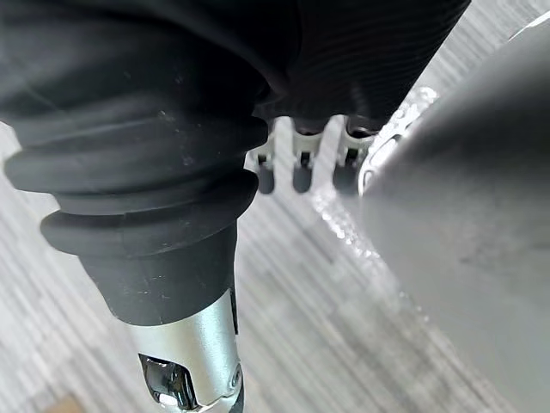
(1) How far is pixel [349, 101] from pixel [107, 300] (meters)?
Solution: approximately 0.095 m
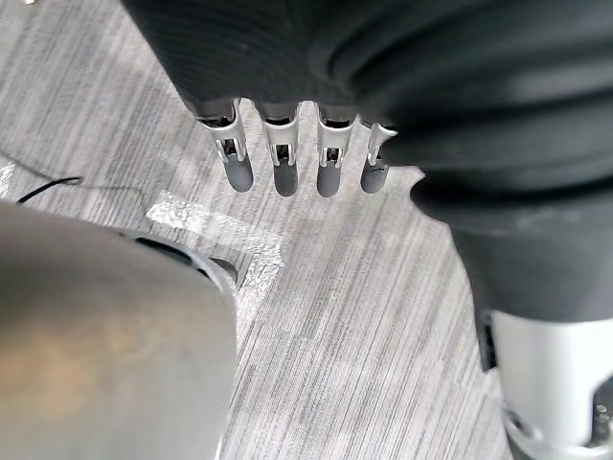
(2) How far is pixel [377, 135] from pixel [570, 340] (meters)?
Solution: approximately 0.092 m
